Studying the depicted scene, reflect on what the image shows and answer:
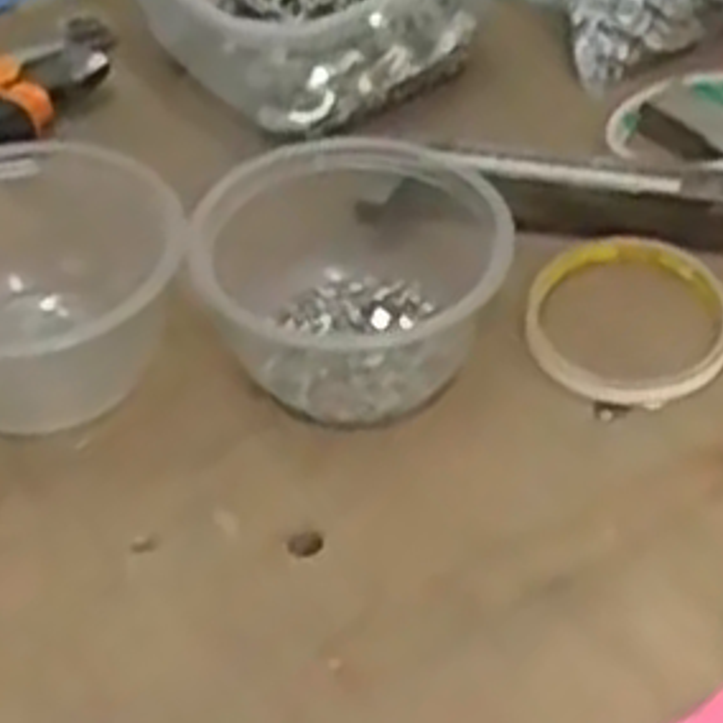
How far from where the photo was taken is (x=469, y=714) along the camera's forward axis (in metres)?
0.517

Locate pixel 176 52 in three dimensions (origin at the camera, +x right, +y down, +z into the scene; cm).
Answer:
(-8.4, -14.2, 75.2)

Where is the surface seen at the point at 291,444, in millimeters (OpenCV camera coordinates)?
(-25, 30, 597)

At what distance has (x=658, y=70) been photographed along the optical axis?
30.05 inches

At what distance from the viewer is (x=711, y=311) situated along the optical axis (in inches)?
25.23

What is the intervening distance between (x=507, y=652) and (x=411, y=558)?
0.169 ft

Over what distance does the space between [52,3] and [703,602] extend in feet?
1.493

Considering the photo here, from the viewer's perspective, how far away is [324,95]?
2.352 ft

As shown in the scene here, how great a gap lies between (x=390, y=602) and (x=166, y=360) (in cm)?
13.6

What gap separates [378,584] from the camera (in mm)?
554

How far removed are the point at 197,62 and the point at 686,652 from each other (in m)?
0.372

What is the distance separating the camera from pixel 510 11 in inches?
30.52

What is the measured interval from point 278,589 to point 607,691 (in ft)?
0.380

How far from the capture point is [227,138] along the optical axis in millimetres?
748

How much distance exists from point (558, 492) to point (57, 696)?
0.602 ft

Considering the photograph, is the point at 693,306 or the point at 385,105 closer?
the point at 693,306

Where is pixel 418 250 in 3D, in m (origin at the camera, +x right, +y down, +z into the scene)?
(0.023, -0.045, 0.654)

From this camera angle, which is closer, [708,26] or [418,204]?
[418,204]

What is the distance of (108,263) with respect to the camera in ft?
2.133

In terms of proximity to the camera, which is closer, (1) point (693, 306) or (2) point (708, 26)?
(1) point (693, 306)

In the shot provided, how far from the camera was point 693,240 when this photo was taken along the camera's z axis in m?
0.662
